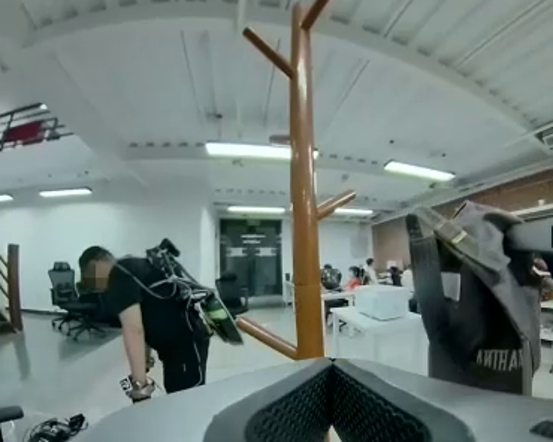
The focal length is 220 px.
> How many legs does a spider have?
A spider has eight legs.
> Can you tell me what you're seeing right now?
I see a bright office-like room with a brown coat stand in front of me, a person in black leaning over on the left, a dark grey bag-like item on the right, and desks with people in the background.
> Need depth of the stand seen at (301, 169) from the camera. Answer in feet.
0.9 feet
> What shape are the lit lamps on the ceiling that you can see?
They are long, thin rectangles.
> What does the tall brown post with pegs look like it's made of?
Brown wood, by the look of it
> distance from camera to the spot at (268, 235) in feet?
17.2 feet
